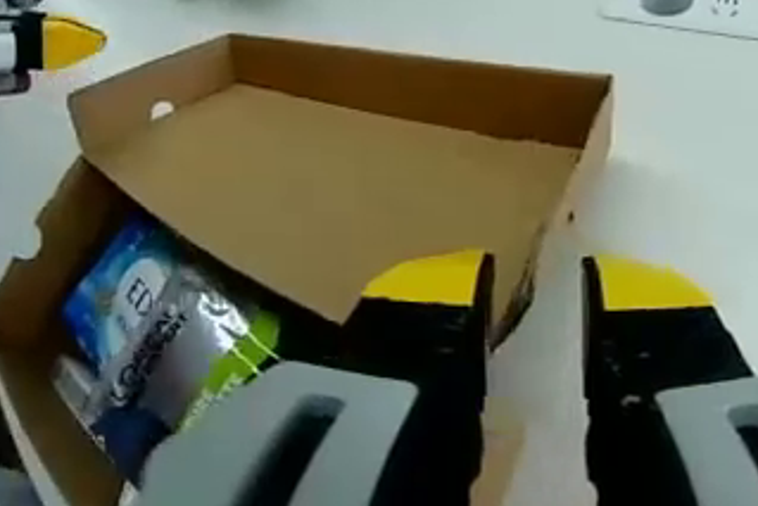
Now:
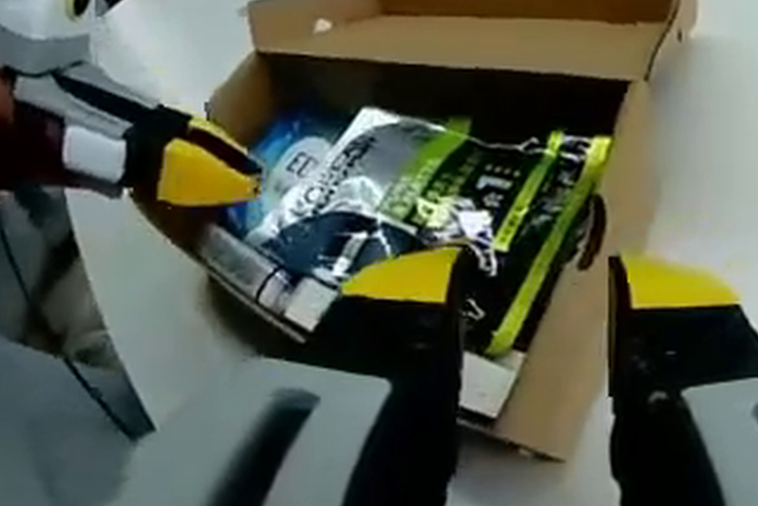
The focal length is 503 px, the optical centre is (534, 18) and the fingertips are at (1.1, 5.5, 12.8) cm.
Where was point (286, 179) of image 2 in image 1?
[126, 311]
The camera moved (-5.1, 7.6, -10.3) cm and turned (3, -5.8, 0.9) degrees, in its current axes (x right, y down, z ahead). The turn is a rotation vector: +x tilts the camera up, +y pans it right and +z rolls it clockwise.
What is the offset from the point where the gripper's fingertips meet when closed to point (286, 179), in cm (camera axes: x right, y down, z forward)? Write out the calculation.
In image 1: (126, 311)
Lens distortion: too large to triangulate
Estimated depth ≈ 30.7 cm
Right of the camera ≈ -17.3 cm
Down from the camera ≈ 11.2 cm
Offset = (right, down, depth) - fingertips = (-17.3, 11.2, 30.7) - (1.1, 5.5, 12.8) = (-18.4, 5.7, 17.9) cm
Would closing now pinch that exact spot? no
